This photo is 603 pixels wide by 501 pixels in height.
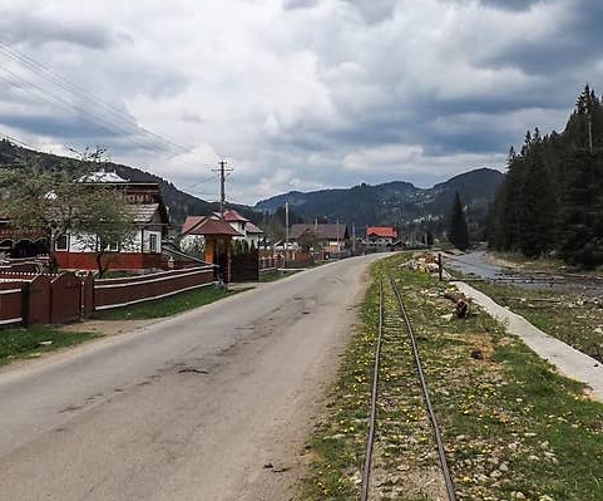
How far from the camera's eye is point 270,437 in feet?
30.8

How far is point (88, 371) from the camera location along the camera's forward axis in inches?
579

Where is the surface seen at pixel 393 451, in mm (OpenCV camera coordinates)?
(1185, 2573, 8601)

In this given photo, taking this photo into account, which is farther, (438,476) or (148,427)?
(148,427)

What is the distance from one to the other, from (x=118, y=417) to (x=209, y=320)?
14353mm

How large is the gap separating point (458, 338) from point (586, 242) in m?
49.6

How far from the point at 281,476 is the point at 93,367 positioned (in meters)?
8.55

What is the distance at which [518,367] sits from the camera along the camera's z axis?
15047mm

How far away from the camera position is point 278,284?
48.2 m

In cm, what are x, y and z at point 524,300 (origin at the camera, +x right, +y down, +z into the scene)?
(1271, 288, 3719)

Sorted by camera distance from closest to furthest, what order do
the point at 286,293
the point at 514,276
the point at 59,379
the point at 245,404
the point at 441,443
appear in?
the point at 441,443 → the point at 245,404 → the point at 59,379 → the point at 286,293 → the point at 514,276

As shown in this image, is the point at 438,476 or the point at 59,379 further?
the point at 59,379

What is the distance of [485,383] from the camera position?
13.4 m

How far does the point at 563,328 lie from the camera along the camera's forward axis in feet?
82.1

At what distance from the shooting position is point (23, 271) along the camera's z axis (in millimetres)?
34178

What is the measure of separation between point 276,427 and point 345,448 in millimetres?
1563

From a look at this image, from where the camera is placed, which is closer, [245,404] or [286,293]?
[245,404]

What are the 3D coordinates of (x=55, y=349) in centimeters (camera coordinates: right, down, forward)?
(-619, 253, 1818)

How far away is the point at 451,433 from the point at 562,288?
1625 inches

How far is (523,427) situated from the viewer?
989 cm

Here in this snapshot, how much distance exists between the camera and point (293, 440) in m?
9.26

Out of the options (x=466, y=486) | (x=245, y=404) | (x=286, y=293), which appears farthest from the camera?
(x=286, y=293)

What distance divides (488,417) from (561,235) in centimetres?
6261
